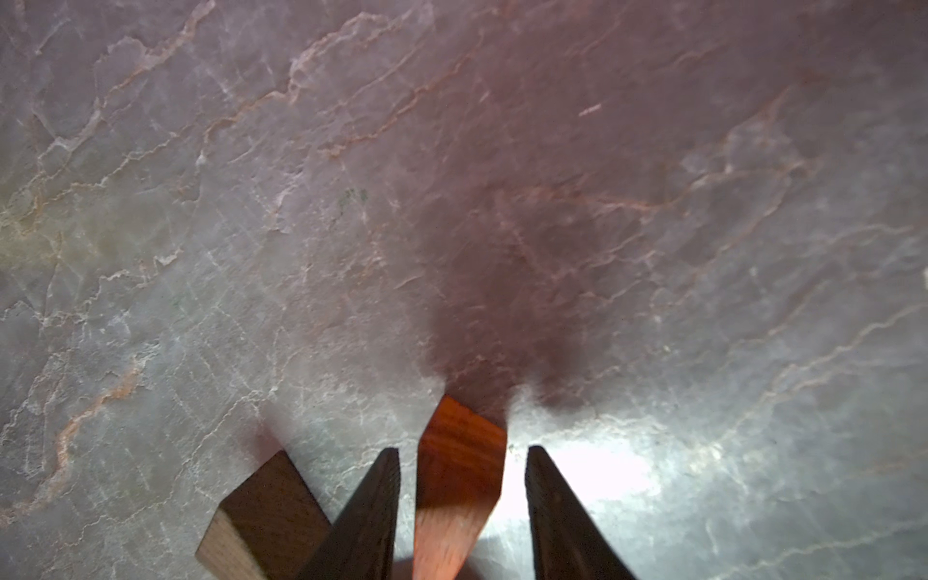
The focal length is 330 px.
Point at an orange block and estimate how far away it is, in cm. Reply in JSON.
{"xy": [462, 443], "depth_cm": 10.3}
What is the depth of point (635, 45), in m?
0.093
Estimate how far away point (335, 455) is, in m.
0.132
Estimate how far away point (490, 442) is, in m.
0.107
